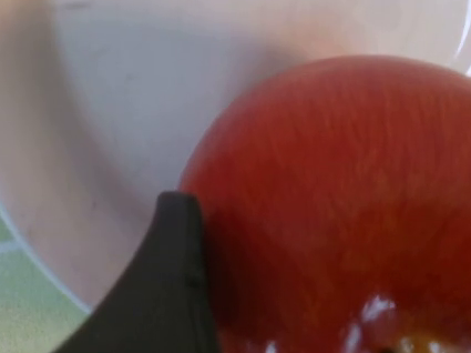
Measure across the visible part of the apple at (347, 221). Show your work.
Physical size: about 4.3 cm
Opposite edges: (347, 59), (347, 334)
Apparent size = 334 - 59 = 275 px
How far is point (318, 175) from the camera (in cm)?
9.6
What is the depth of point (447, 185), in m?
0.092
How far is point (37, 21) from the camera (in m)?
0.150
